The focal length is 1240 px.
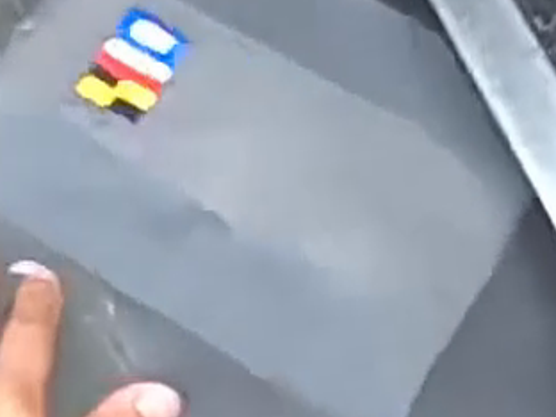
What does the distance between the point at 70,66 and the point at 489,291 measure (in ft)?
0.653

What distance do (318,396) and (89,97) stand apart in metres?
0.159

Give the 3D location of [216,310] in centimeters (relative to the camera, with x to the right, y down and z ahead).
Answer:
(-2.5, 4.2, 50.6)

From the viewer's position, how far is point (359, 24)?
1.803ft

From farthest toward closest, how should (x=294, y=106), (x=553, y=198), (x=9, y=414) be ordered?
(x=294, y=106) > (x=553, y=198) > (x=9, y=414)

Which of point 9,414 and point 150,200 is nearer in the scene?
point 9,414

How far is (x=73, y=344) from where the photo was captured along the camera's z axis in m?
0.491

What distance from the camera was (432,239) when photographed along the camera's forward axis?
51.4 centimetres

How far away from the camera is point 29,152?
513mm

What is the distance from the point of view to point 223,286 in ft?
1.674

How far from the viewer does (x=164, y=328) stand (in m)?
0.499

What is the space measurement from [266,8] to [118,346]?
0.167 metres

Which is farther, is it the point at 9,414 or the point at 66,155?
the point at 66,155

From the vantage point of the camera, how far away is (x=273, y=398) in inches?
19.20

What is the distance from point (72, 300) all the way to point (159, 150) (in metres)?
0.077

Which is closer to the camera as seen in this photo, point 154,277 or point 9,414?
point 9,414

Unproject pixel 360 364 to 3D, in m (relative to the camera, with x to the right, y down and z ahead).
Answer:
(0.033, 0.062, 0.498)

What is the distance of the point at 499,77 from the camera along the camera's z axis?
0.500m

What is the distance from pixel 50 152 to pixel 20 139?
0.54 inches

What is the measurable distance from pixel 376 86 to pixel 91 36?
0.413 feet

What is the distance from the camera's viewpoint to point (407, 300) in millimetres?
507

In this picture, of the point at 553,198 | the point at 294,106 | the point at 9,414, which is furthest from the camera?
the point at 294,106

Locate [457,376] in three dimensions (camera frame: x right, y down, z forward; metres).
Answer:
(0.070, 0.066, 0.495)
